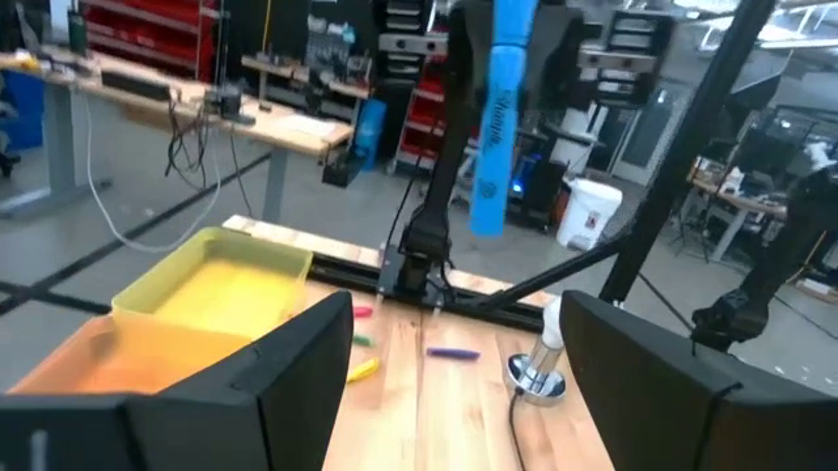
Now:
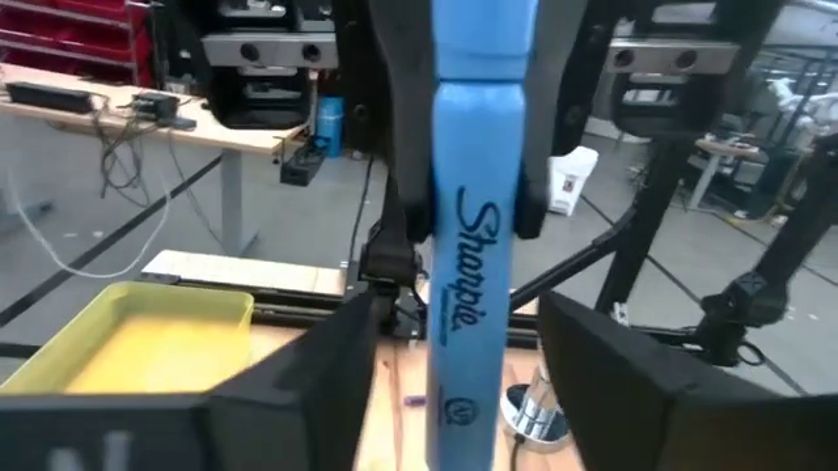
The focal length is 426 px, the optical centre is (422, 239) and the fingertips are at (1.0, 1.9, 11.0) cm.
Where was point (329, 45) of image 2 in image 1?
[441, 43]
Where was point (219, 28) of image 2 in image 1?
[386, 31]
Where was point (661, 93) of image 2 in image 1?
[620, 85]
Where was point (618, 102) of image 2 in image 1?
[596, 89]
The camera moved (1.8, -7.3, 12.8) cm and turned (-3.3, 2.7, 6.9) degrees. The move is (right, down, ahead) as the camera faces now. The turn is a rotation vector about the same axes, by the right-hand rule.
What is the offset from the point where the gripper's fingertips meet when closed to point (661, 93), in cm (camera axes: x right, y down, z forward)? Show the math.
Match in image 1: (620, 85)
Lens distortion: small
With the camera's turn undone = (620, 85) rotated by (3.3, -2.7, -6.9) degrees = (579, 38)
Parallax in x = 579 - 661 = -82 px
Pixels from centre = 579 - 422 = 157 px
Depth = (focal length * move right - pixels from centre * move ahead) / parallax = (426 * 1.8 - 157 * 12.8) / (-82) = (766.8 - 2009.6) / (-82) = -1242.8 / (-82) = 15.2 cm
Right of the camera = (x - centre x) * depth / focal length = (661 - 422) * 15.2 / 426 = 8.5 cm
Down from the camera = (y - centre y) * depth / focal length = (93 - 239) * 15.2 / 426 = -5.2 cm
Offset = (right, down, depth) - fingertips = (8.5, -5.2, 15.2) - (1.0, 1.9, 11.0) = (7.5, -7.1, 4.2) cm
Would the fingertips close on that exact spot? no
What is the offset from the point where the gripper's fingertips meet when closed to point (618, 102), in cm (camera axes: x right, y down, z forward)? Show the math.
Match in image 1: (596, 89)
Lens distortion: small
With the camera's turn undone = (596, 89) rotated by (3.3, -2.7, -6.9) degrees = (556, 45)
Parallax in x = 556 - 618 = -62 px
Pixels from centre = 556 - 422 = 134 px
Depth = (focal length * move right - pixels from centre * move ahead) / parallax = (426 * 1.8 - 134 * 12.8) / (-62) = (766.8 - 1715.2) / (-62) = -948.4 / (-62) = 15.3 cm
Right of the camera = (x - centre x) * depth / focal length = (618 - 422) * 15.3 / 426 = 7.0 cm
Down from the camera = (y - centre y) * depth / focal length = (102 - 239) * 15.3 / 426 = -4.9 cm
Offset = (right, down, depth) - fingertips = (7.0, -4.9, 15.3) - (1.0, 1.9, 11.0) = (6.0, -6.8, 4.3) cm
Would the fingertips close on that exact spot? no
